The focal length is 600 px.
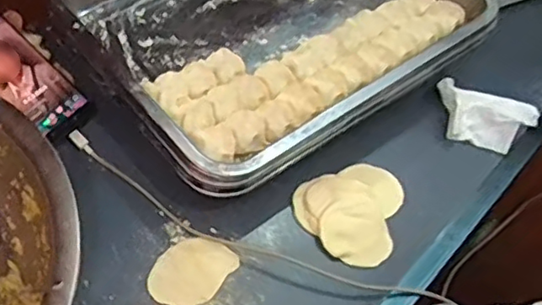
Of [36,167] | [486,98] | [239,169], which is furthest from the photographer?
[486,98]

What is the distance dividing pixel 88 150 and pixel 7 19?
17.5cm

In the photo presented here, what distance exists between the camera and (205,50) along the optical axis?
0.618 m

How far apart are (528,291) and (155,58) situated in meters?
0.555

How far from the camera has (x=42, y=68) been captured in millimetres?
571

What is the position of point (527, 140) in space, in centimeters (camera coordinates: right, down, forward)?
(24.1, -1.0, 67.0)

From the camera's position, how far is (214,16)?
2.154 feet

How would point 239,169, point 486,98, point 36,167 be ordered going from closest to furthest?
1. point 36,167
2. point 239,169
3. point 486,98

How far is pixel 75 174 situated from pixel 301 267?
21.9 centimetres

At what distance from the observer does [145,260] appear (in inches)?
19.75

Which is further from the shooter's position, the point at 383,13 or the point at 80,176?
the point at 383,13

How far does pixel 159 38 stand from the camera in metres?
0.615

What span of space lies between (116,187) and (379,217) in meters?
0.237

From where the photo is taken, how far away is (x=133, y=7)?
0.635 metres

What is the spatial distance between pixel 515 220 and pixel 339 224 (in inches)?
12.45

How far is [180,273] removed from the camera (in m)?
0.498

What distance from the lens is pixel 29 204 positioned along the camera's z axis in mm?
447

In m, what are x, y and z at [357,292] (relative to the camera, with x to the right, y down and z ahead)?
(0.066, 0.115, 0.517)

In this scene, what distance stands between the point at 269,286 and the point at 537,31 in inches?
20.18

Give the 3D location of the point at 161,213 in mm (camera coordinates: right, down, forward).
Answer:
(-99, 55, 533)

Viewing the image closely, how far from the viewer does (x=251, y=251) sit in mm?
525

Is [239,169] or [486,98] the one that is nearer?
[239,169]
